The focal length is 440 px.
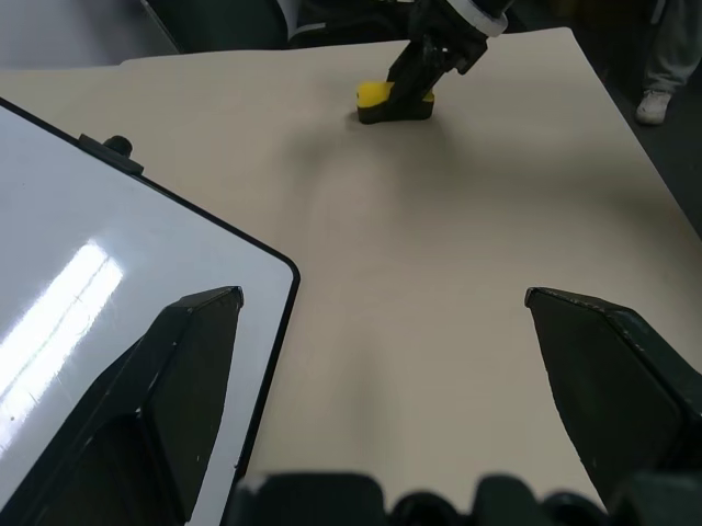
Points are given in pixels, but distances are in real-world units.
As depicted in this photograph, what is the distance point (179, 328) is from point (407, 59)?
348 mm

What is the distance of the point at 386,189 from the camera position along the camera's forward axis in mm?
325

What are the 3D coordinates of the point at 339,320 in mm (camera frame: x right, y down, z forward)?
(-6, 31, 243)

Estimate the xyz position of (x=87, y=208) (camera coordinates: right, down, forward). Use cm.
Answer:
(-12.5, -2.7, 20.4)

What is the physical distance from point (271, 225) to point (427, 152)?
0.470 ft

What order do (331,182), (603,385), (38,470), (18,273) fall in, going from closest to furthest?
(38,470) < (603,385) < (18,273) < (331,182)

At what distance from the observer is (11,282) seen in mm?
169

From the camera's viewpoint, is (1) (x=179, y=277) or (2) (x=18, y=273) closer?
(2) (x=18, y=273)

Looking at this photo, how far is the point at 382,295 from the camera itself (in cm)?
25.8

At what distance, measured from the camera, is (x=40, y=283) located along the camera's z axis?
174 millimetres

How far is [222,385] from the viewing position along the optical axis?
8.9cm

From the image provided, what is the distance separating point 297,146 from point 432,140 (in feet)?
0.379

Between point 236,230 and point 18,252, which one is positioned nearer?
point 18,252

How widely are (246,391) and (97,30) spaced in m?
0.901

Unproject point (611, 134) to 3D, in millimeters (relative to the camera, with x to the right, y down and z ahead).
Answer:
(210, -106, 345)

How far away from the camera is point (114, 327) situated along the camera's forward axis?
7.13 inches

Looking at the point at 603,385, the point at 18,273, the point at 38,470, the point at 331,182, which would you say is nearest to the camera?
the point at 38,470

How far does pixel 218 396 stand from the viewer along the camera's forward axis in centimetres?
8.6

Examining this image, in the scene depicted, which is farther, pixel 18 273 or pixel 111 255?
pixel 111 255

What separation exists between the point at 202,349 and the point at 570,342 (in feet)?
0.230

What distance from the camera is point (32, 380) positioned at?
15.5 cm

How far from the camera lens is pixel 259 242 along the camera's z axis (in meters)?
0.253

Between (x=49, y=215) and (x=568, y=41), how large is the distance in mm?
513
